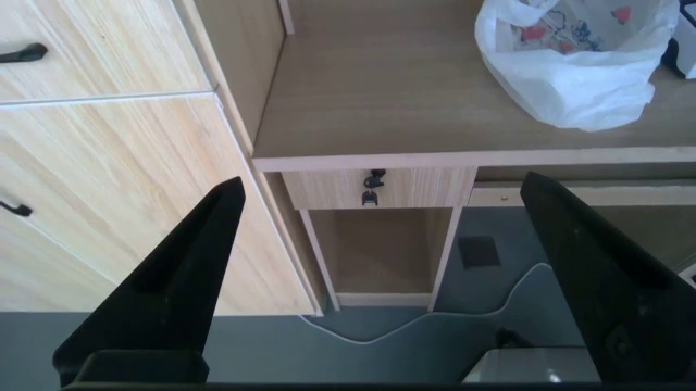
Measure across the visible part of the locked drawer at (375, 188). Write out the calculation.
Actual size ≈ 28.2 cm
Opposite edges: (289, 190), (471, 186)
Apparent size = √((471 − 289)² + (190 − 186)²) = 182 px
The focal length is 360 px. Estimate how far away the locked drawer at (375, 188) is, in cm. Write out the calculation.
Distance from the camera = focal length × actual size ÷ apparent size = 360 × 28.2 ÷ 182 = 55.8 cm
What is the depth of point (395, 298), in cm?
97.3
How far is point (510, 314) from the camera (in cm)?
102.3
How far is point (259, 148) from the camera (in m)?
0.501
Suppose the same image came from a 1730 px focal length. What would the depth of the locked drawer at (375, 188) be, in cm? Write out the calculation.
Distance from the camera = focal length × actual size ÷ apparent size = 1730 × 28.2 ÷ 182 = 268.1 cm
